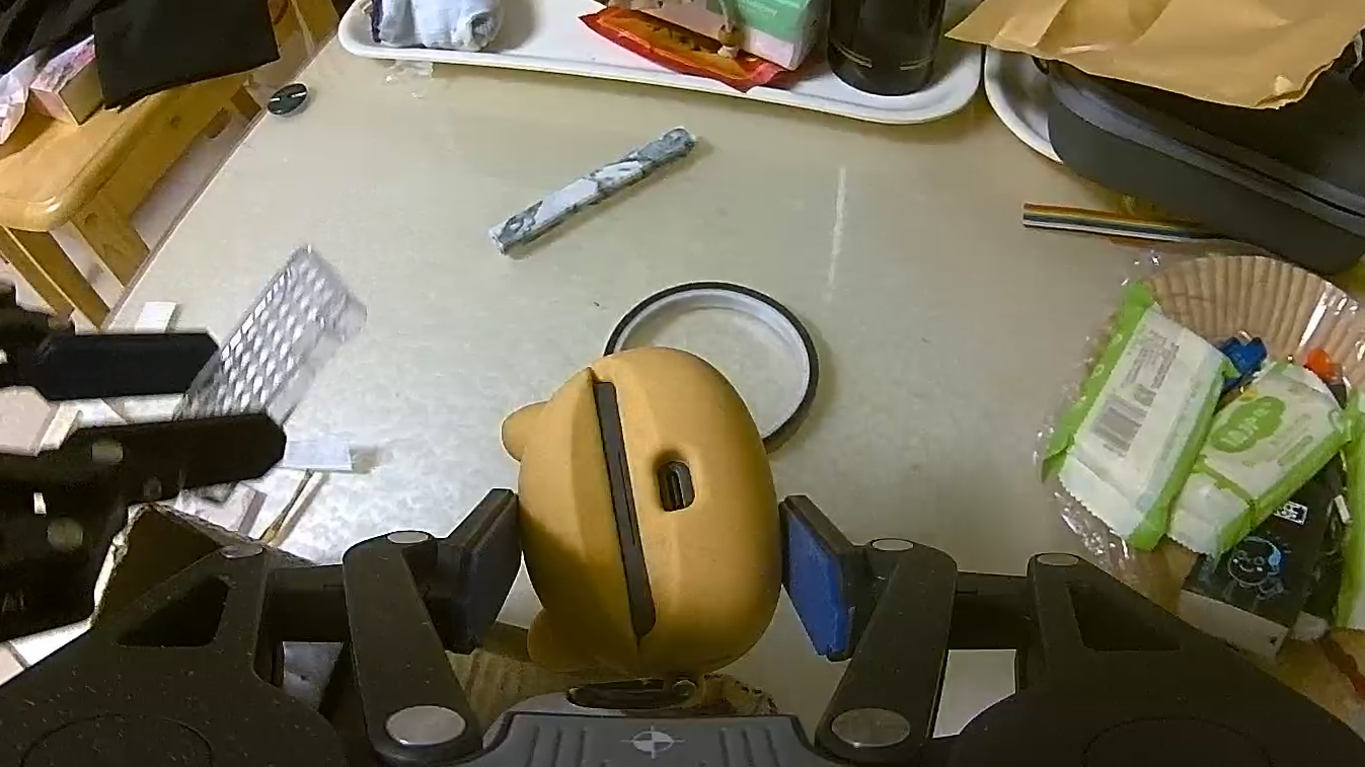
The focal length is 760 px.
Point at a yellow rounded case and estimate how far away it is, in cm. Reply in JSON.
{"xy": [649, 517], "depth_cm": 12.7}
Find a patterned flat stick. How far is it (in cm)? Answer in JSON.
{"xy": [593, 193], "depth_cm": 37.0}
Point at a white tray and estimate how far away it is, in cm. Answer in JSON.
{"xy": [567, 50], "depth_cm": 44.5}
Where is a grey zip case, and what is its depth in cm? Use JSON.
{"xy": [1217, 142], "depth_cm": 26.2}
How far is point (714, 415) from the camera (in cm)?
13.6
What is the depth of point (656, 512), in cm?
12.7
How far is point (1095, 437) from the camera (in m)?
0.242
